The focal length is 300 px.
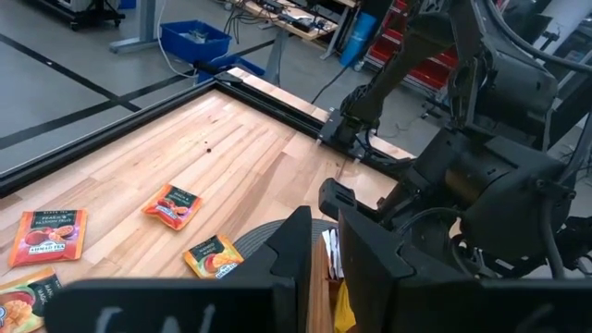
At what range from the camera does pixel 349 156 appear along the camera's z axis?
76.2 centimetres

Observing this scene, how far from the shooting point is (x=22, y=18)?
2330mm

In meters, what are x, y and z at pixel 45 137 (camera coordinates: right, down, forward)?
(-1.318, -0.168, 1.546)

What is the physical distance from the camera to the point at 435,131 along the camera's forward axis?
3.576m

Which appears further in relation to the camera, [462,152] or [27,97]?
[27,97]

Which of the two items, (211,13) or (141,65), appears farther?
(211,13)

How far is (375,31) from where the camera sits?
14.108 ft

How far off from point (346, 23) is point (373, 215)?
4.692 metres

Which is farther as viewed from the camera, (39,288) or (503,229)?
(39,288)

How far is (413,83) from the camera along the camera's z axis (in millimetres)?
4299

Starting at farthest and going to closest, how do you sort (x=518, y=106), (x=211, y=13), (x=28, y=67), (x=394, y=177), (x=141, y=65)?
1. (x=211, y=13)
2. (x=141, y=65)
3. (x=28, y=67)
4. (x=394, y=177)
5. (x=518, y=106)

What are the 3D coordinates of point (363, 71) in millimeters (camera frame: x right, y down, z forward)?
(979, -1481, 4526)

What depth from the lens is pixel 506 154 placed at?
0.213 meters

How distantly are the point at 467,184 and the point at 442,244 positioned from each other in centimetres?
6.3

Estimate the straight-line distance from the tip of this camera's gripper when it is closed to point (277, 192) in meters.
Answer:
0.464

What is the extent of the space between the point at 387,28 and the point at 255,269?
189.24 inches

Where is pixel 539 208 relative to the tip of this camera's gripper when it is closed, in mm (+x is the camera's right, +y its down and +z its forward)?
(153, 7, 90)

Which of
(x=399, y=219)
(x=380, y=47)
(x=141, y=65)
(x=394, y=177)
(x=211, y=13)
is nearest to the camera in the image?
(x=399, y=219)

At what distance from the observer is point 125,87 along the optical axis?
7.005 feet

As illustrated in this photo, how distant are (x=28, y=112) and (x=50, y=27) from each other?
122.1cm

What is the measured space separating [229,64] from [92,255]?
255.3cm

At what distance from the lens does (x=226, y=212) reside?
491 millimetres

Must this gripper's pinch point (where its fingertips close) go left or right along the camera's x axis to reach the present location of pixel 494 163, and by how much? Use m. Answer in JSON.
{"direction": "right", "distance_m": 0.132}

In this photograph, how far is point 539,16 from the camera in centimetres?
334.6

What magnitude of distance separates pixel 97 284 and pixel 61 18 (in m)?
3.462

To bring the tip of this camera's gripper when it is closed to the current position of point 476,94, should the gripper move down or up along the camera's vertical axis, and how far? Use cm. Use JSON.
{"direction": "up", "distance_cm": 8.0}

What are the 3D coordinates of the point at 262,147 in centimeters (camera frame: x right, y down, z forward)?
(-8.0, -4.9, 66.5)
